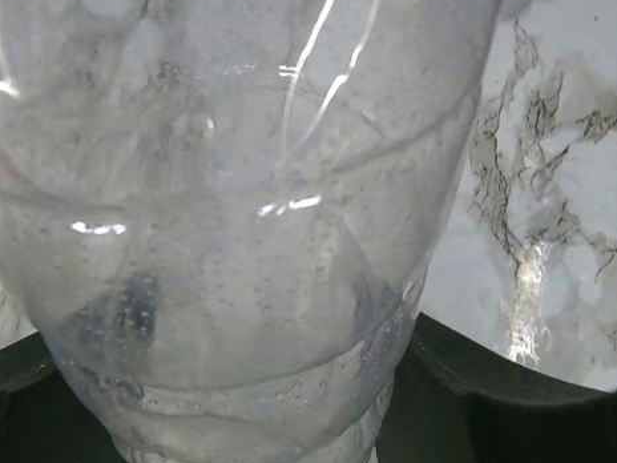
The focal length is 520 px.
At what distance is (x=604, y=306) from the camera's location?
0.761 ft

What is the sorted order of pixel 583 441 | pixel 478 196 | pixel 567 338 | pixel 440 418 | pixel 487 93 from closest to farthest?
1. pixel 583 441
2. pixel 440 418
3. pixel 567 338
4. pixel 478 196
5. pixel 487 93

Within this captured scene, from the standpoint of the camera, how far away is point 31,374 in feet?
0.254

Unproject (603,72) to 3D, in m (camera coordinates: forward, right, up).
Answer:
(0.275, 0.152, 0.082)

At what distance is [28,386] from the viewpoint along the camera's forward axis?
0.073m

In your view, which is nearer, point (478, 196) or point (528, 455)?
point (528, 455)

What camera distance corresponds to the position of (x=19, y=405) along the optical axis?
0.070 m

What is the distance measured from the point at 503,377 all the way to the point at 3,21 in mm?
382

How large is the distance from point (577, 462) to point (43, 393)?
7.1 cm

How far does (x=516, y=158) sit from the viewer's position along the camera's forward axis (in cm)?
26.1

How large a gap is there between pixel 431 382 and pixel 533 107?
0.748 ft

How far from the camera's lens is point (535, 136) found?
0.264 metres

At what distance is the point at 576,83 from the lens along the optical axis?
0.898 ft

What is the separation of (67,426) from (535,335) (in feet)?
0.654

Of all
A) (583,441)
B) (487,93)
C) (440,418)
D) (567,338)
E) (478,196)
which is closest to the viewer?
(583,441)

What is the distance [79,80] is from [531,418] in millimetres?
342

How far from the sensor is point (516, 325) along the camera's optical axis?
23.2cm

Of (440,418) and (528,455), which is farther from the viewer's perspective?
(440,418)

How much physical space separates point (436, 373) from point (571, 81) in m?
0.246

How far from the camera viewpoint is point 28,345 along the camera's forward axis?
92 millimetres

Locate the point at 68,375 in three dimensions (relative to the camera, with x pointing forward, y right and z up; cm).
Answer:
(8.8, -4.2, -2.5)

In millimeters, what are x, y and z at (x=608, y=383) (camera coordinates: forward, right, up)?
(220, 123, -62)
